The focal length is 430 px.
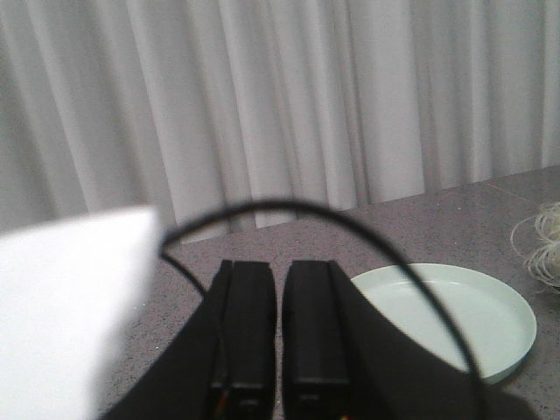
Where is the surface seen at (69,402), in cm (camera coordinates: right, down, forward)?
(-10.6, 10.6, 21.6)

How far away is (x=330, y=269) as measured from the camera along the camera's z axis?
4.50 inches

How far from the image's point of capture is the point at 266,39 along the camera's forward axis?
696 millimetres

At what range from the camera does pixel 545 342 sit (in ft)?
1.20

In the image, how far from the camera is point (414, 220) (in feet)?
2.19

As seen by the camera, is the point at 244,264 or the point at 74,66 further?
the point at 74,66

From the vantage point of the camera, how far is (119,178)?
71.0cm

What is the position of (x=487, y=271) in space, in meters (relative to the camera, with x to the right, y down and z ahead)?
(0.234, 0.092, 0.489)

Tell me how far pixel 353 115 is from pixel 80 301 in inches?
23.77

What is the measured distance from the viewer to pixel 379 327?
8.2 cm

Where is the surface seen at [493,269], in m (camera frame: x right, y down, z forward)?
(0.241, 0.090, 0.490)

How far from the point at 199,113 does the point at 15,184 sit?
0.32 meters

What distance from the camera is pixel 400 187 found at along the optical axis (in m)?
0.76

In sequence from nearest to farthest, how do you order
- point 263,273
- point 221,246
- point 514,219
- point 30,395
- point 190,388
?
point 190,388 < point 263,273 < point 30,395 < point 514,219 < point 221,246

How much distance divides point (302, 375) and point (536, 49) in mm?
840

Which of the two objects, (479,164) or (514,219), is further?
(479,164)

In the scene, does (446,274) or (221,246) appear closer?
(446,274)

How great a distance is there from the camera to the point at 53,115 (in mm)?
680

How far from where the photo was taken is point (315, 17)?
668 millimetres

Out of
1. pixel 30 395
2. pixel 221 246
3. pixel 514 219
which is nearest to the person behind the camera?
pixel 30 395

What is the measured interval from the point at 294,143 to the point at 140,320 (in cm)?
38.8
